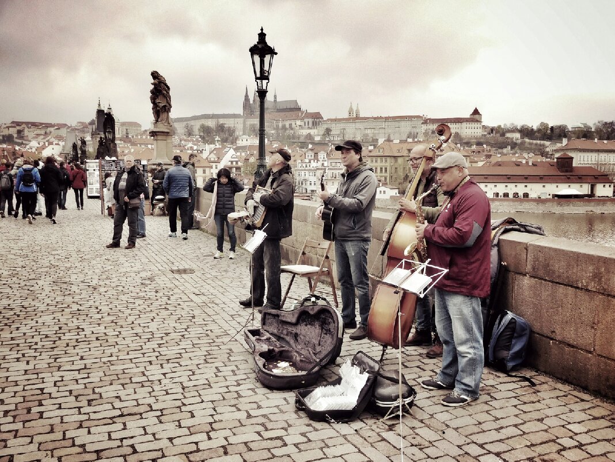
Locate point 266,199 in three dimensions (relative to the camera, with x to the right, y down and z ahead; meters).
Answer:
(-0.48, -0.37, 6.02)

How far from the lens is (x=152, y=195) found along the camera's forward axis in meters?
18.7

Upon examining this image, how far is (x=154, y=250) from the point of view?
1145 centimetres

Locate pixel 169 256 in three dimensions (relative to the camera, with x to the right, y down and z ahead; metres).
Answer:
(-2.90, 0.53, 10.65)

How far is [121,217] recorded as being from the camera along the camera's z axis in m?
11.6

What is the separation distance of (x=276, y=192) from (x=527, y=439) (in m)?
3.70

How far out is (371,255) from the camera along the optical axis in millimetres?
7086

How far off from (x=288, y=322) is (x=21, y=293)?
15.0 feet

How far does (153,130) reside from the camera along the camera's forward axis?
1892 centimetres

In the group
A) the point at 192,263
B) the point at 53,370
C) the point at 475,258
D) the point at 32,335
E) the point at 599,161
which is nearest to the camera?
the point at 475,258

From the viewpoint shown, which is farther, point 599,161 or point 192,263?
point 599,161

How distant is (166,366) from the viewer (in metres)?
4.75

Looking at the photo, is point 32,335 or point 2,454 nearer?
point 2,454

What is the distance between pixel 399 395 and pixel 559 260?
6.02 feet

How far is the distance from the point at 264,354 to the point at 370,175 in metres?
2.22

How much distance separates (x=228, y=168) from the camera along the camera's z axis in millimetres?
11391

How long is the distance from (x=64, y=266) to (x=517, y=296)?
792 cm

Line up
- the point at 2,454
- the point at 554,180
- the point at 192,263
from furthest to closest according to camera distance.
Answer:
the point at 554,180
the point at 192,263
the point at 2,454

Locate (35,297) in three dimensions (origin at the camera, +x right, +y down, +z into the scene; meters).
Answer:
(-3.84, 0.94, 7.18)

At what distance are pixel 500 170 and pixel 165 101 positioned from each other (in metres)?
68.2

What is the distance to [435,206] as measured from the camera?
5.01 m

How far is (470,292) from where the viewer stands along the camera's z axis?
3896 mm

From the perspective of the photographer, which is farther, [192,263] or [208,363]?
[192,263]
